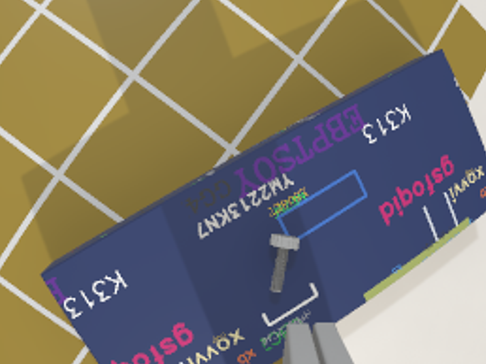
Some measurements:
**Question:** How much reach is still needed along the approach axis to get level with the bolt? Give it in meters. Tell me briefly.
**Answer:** Approximately 0.078m.

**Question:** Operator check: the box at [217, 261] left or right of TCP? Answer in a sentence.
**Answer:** For the box, it's left.

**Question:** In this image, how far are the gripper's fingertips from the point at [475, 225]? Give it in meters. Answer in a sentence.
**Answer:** The fingertips are 0.195m from the point at [475, 225].

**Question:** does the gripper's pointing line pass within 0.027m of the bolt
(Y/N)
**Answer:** Y

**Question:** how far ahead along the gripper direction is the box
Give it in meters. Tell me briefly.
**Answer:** About 0.080m.

